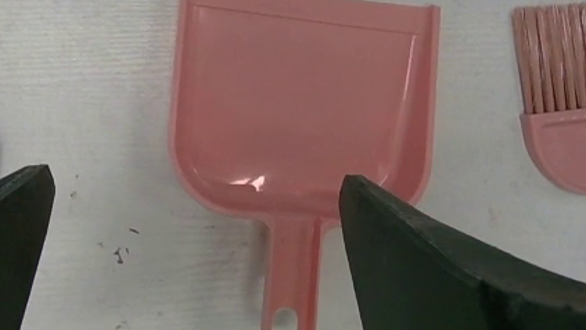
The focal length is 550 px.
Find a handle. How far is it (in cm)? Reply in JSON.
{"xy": [293, 265], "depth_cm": 27.7}
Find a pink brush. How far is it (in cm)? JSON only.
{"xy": [585, 57], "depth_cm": 31.8}
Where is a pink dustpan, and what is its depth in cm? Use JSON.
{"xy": [305, 92], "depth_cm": 30.7}
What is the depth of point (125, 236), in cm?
30.2
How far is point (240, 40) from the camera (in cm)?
30.3
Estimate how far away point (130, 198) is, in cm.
30.2
